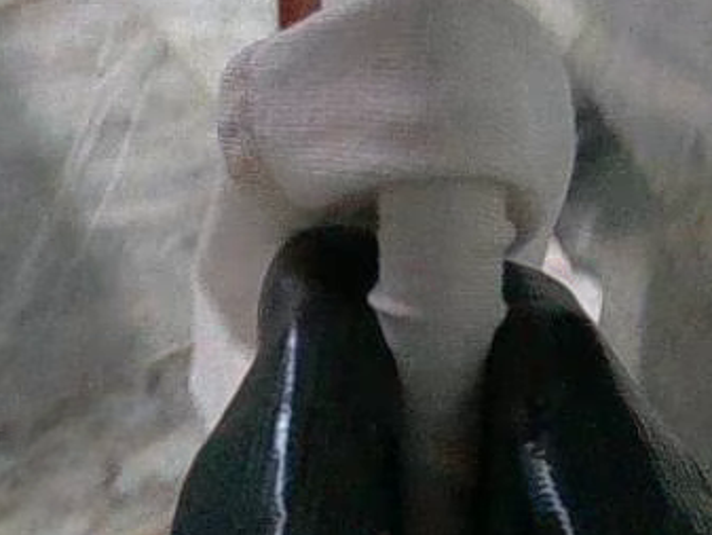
What distance is the surface at x=421, y=104 from the camera at?
=> 72 millimetres.
Which is at less depth: the surface at x=421, y=411 or the surface at x=9, y=26?
=> The surface at x=421, y=411.
Which is nearest the camera out of the surface at x=402, y=104 and the surface at x=53, y=269?
=> The surface at x=402, y=104.
Guess how far the surface at x=497, y=388 is from the lens.
=> 69 millimetres.
Is the surface at x=400, y=165 less than 47 millimetres out from the lens? True or false?
=> False.
